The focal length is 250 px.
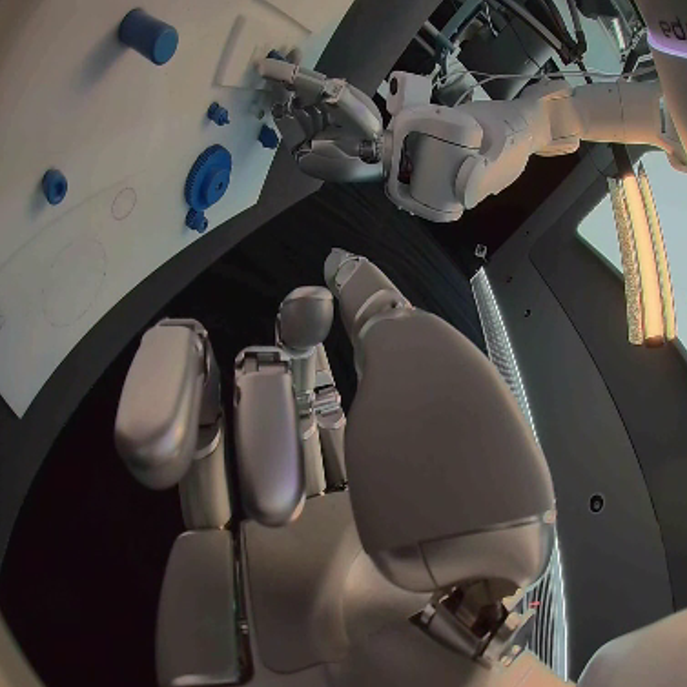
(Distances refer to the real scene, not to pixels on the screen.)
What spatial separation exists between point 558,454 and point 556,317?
0.870m

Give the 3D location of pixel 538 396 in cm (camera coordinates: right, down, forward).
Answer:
(132.9, 29.1, 133.5)

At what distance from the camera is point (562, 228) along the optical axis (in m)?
1.666

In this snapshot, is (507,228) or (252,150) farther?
(507,228)

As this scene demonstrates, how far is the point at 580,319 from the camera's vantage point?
1.232m

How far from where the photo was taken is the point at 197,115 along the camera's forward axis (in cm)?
15.4

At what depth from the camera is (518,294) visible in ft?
6.209

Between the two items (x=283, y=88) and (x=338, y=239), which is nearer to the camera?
(x=283, y=88)

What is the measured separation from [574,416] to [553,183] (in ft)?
7.411

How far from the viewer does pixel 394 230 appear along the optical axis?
2.006 m

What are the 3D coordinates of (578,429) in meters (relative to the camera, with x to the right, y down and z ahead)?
(1.373, 0.407, 0.993)

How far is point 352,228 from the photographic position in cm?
154.0

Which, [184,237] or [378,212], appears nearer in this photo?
[184,237]

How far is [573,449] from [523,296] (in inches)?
48.38

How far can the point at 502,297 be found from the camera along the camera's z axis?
6.801 feet

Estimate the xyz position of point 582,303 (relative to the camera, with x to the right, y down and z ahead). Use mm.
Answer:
(1738, -245, 1257)

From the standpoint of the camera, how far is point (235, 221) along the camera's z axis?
0.370 meters

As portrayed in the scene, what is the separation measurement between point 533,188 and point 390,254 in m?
2.011

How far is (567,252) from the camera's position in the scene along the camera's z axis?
5.001 ft

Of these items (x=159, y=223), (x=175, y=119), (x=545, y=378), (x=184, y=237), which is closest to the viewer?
(x=175, y=119)

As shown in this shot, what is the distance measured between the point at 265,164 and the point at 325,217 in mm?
1102

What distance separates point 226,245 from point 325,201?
121.8 cm

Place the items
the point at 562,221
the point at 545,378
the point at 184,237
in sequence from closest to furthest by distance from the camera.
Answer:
the point at 184,237
the point at 545,378
the point at 562,221
